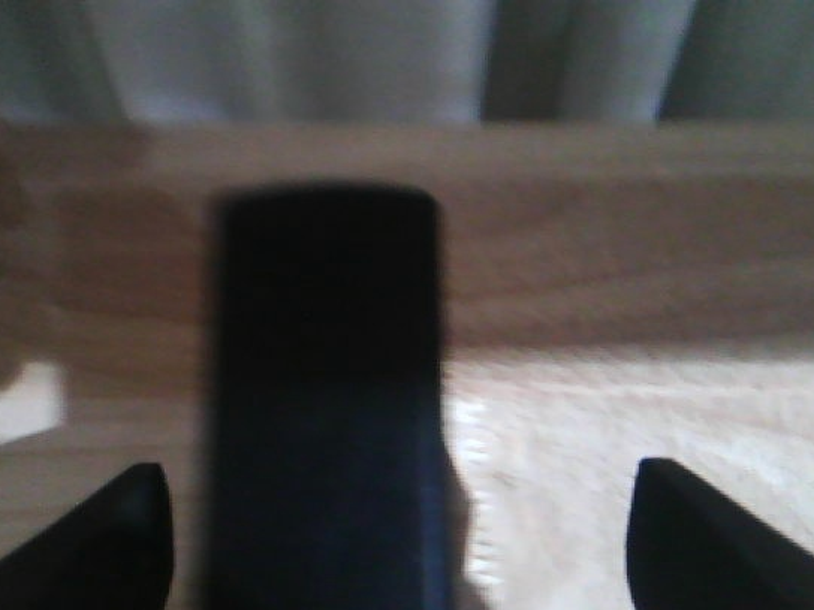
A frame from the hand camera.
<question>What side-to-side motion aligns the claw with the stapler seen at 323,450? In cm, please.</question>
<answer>left: 1.2</answer>
